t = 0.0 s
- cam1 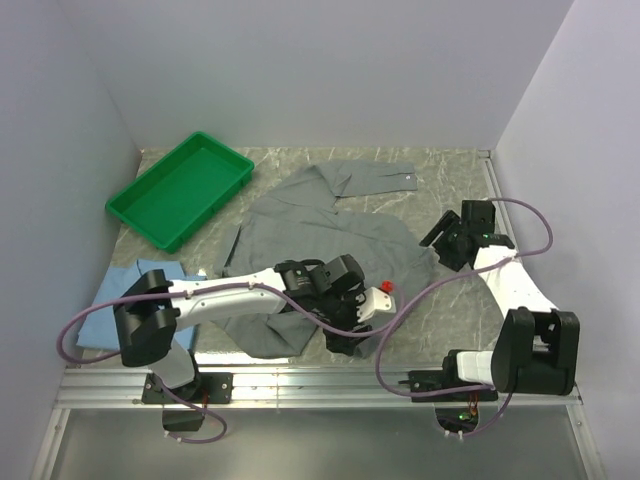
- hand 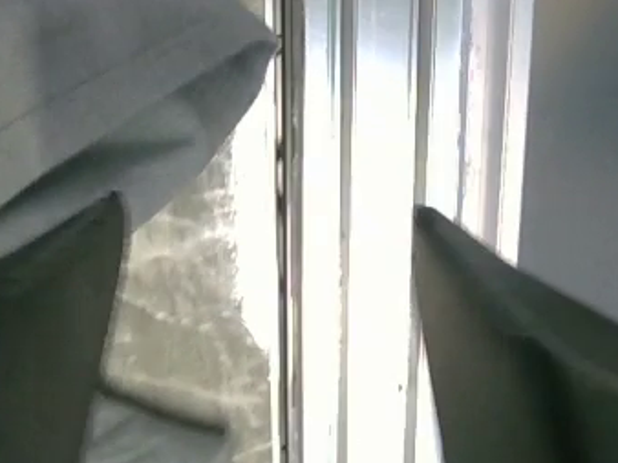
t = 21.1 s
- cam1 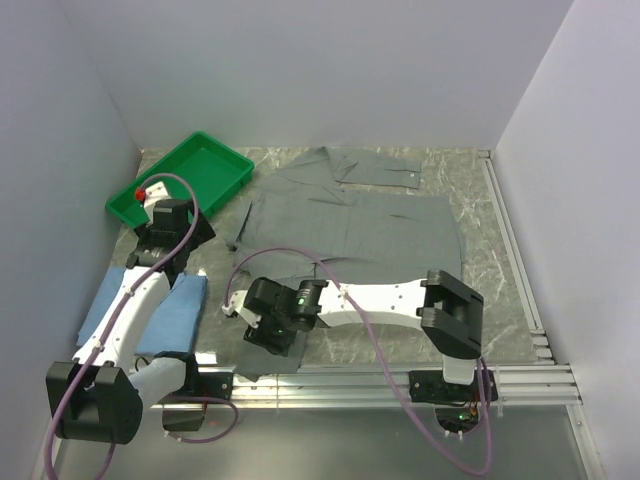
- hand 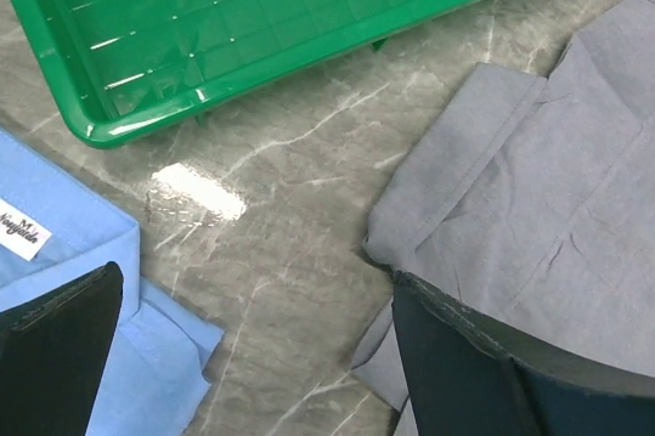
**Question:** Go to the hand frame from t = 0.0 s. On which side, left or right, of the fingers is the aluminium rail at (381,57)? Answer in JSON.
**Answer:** {"value": "right"}

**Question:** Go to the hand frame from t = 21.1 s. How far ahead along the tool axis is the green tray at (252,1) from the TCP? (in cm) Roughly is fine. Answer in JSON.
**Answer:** {"value_cm": 22}

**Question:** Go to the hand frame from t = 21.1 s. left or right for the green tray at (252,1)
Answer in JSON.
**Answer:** {"value": "left"}

